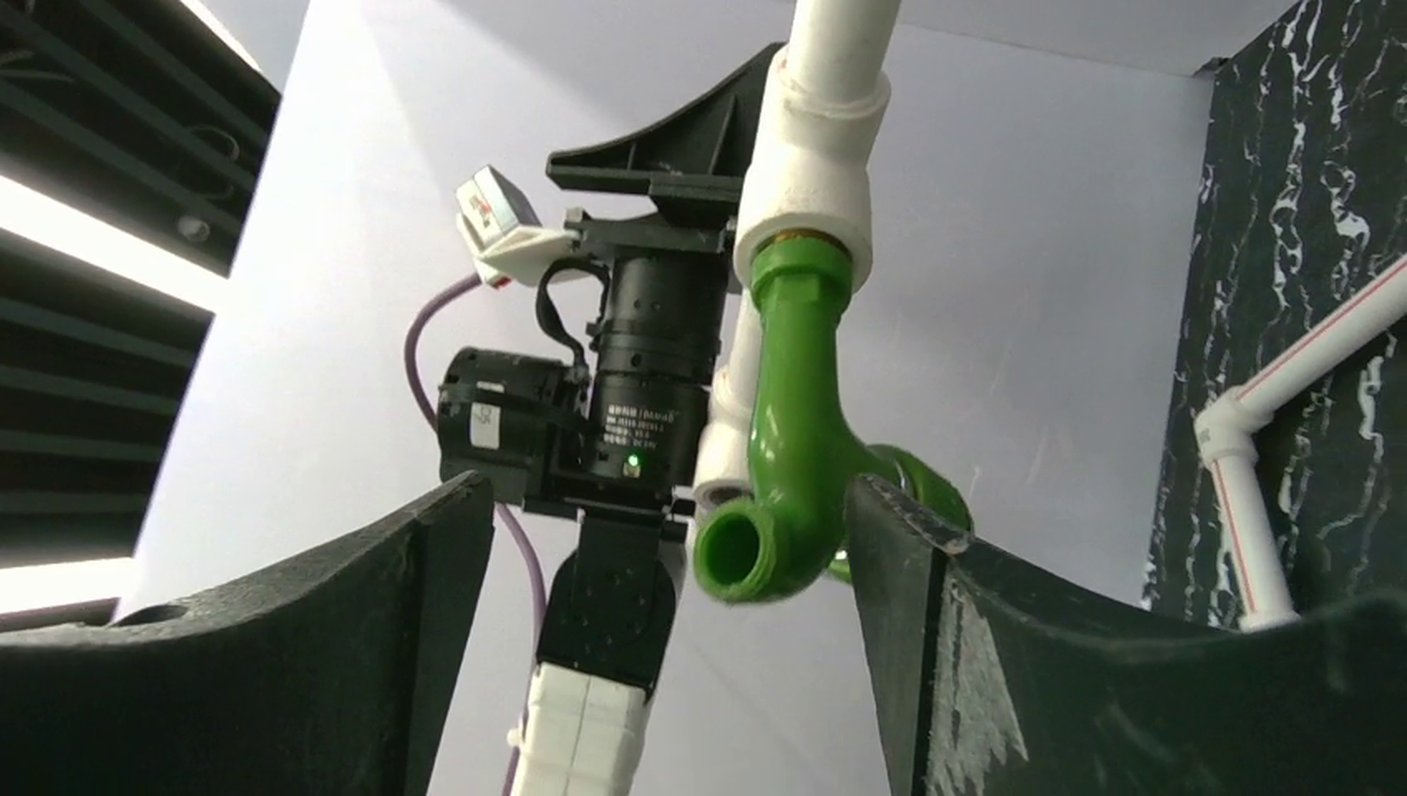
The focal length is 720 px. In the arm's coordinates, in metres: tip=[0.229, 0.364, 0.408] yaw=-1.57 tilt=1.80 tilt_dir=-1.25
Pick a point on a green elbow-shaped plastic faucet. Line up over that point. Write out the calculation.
Green elbow-shaped plastic faucet: at (769, 539)
Going straight down, the gripper lands at: (777, 515)
Gap right in the picture ~ -0.007 m
Gap up in the picture ~ -0.006 m
Picture right, in the arm's axes = (cos(yaw), sin(yaw)) = (cos(-1.57), sin(-1.57)) = (0.001, -1.000)
Picture up, in the arm's axes = (-sin(yaw), cos(yaw)) = (1.000, 0.001)
Move = gap right * picture right + gap up * picture up = -0.007 * (0.001, -1.000) + (-0.006) * (1.000, 0.001) = (-0.006, 0.007) m
New position = tip + move = (0.229, 0.364) + (-0.006, 0.007) = (0.223, 0.371) m
Distance to move = sqrt((-0.006)**2 + 0.007**2) = 0.009 m
Lined up to begin with (within 0.02 m)? 0.009 < 0.02, so yes
